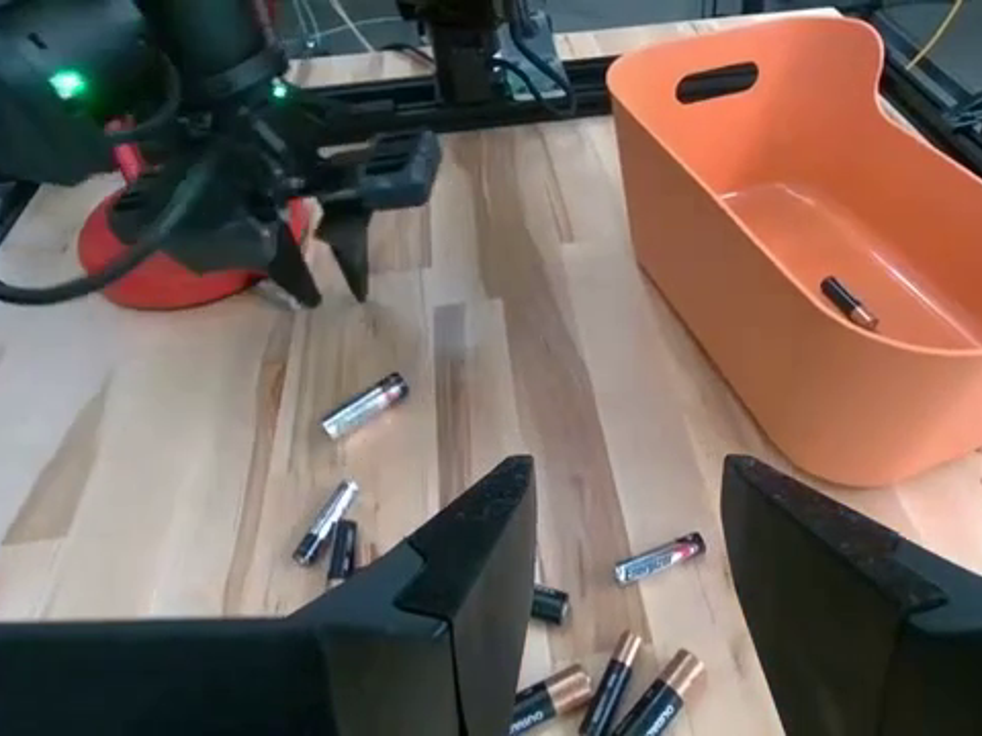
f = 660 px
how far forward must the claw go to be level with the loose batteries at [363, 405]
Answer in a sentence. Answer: Along the tool axis, the loose batteries at [363, 405] sit beyond the tool tip by 9 inches.
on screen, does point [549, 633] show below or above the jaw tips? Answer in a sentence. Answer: In the image, point [549, 633] is below the jaw tips.
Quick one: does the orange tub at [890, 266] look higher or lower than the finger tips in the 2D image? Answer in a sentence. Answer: The orange tub at [890, 266] is higher in the 2D image.
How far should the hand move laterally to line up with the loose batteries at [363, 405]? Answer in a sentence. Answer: With respect to the gripper tips, the lateral displacement of the loose batteries at [363, 405] is 5 inches left.
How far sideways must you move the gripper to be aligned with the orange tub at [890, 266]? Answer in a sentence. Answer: I need to move sideways to line up with the orange tub at [890, 266], and the move is 7 inches right.
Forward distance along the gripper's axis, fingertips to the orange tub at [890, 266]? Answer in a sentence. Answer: In the pointing direction, the distance still to close between the jaws and the orange tub at [890, 266] is 12 inches.
